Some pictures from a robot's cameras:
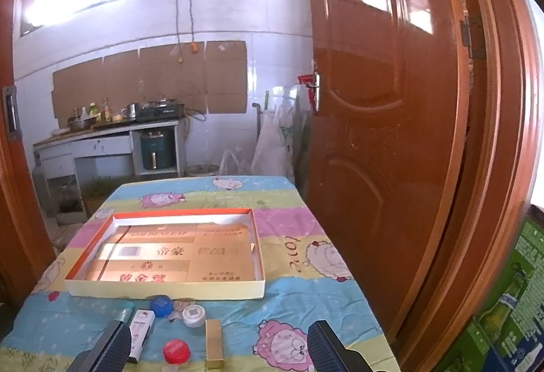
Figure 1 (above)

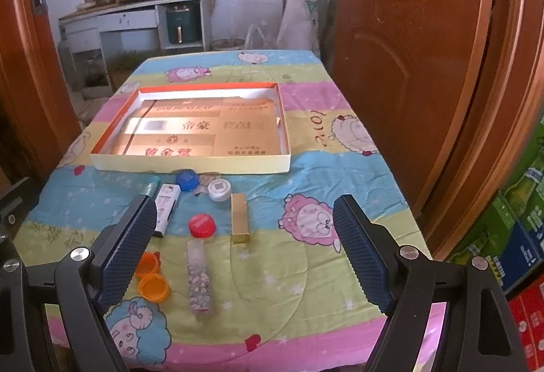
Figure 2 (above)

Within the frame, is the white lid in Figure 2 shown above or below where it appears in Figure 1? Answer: above
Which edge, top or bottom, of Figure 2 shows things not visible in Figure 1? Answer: bottom
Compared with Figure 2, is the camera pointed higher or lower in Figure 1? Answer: higher
